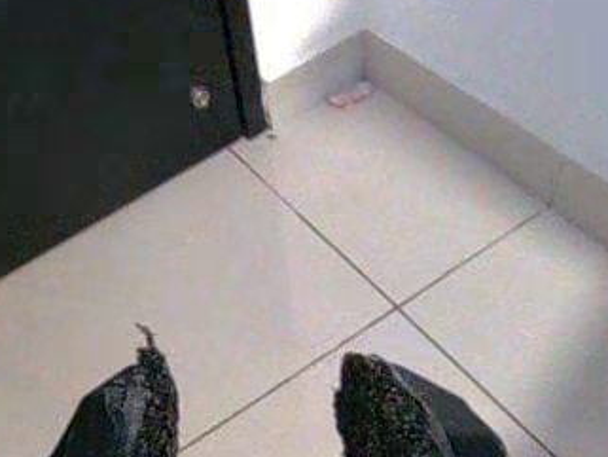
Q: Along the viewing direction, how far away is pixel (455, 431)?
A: 0.088 metres
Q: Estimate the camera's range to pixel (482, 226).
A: 1.055 metres
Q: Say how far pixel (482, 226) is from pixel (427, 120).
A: 0.225 metres
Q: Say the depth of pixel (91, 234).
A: 1.107 metres
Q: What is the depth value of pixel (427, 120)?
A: 1.204 metres
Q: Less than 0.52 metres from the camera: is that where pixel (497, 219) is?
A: no
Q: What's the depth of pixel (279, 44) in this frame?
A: 1.168 metres
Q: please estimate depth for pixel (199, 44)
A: 1.068 metres
